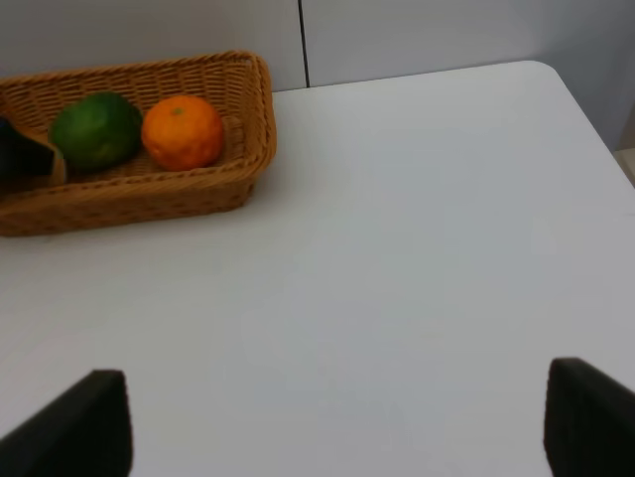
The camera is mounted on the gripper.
Prompt: So how far away from us is the spot at x=383, y=378 in this picture (cm)? Roughly is fine.
Response: 42

Prompt: So how far away from us is the spot at x=508, y=31 in this picture (cm)? Roughly is fine.
Response: 66

Prompt: So how far away from us is the spot at x=232, y=365 in this picture (cm)? Roughly is fine.
Response: 44

